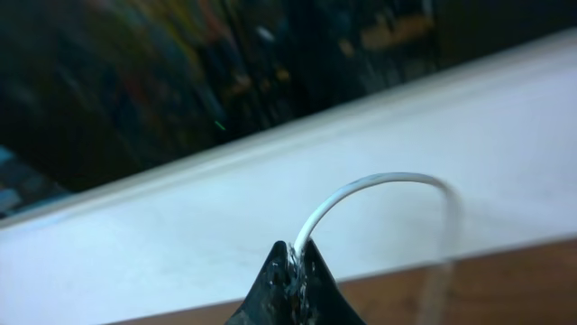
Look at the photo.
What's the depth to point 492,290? Around 21.4 inches
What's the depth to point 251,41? Around 20.5 inches
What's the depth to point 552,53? Around 16.7 inches
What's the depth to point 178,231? Around 24.8 inches
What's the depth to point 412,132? Around 19.2 inches
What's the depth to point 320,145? Around 20.1 inches
